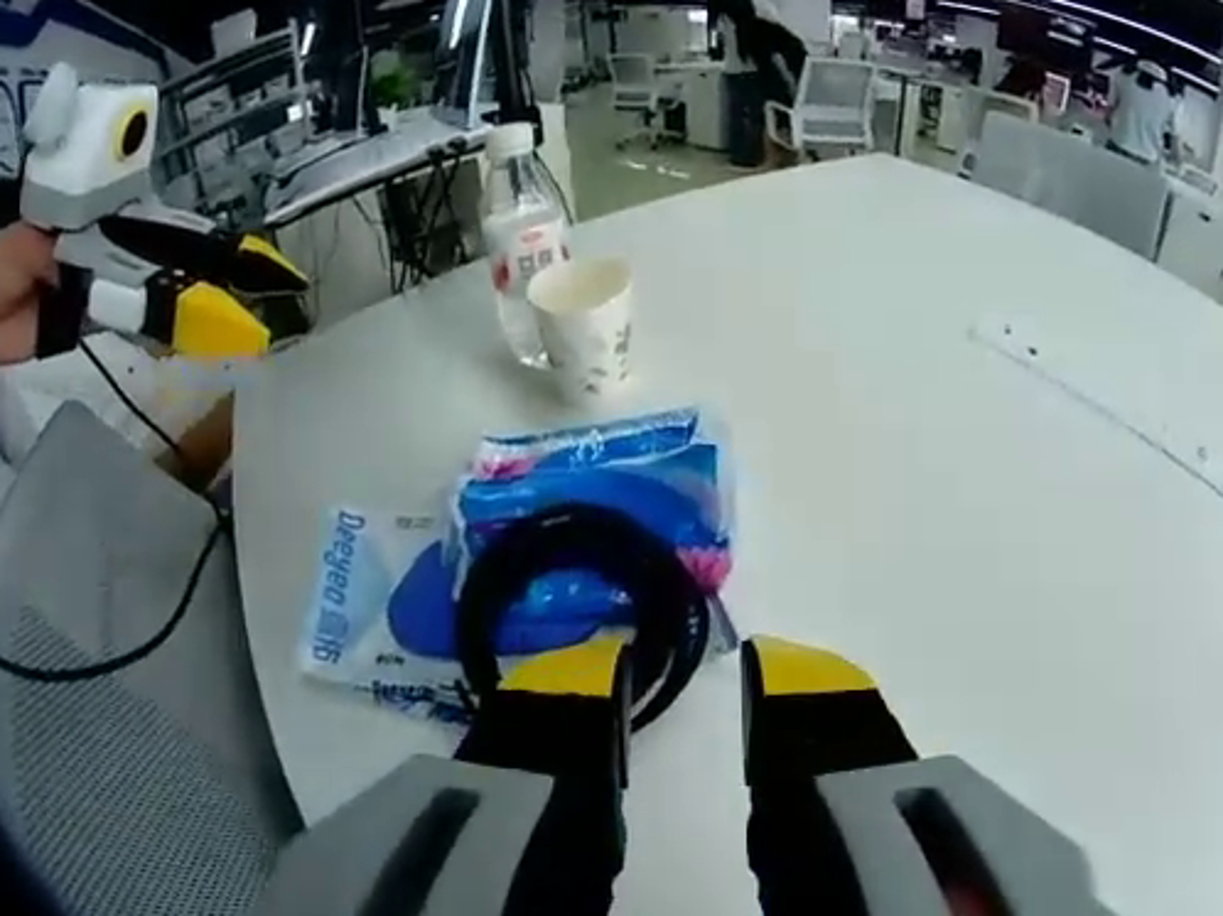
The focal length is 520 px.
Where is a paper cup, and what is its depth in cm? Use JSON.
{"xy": [590, 320], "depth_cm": 29.2}
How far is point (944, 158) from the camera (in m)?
3.974
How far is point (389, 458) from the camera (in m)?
0.313
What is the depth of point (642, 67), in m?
3.703
